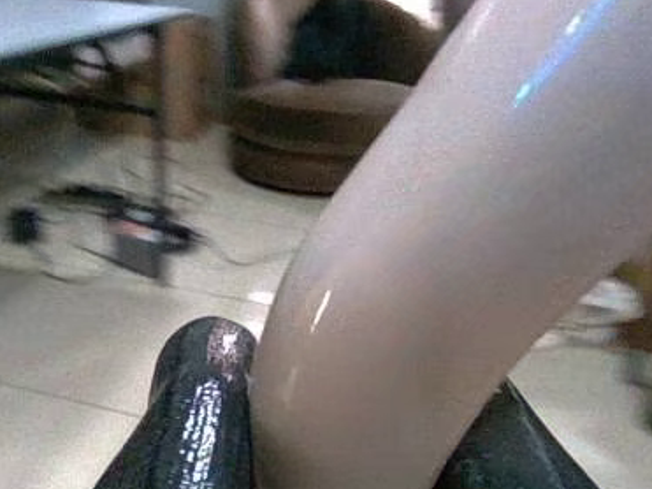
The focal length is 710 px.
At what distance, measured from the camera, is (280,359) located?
0.066 m

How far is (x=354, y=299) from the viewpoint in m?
0.064

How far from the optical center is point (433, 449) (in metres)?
0.064

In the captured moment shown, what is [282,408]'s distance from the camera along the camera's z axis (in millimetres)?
65

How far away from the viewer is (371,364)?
0.061 meters
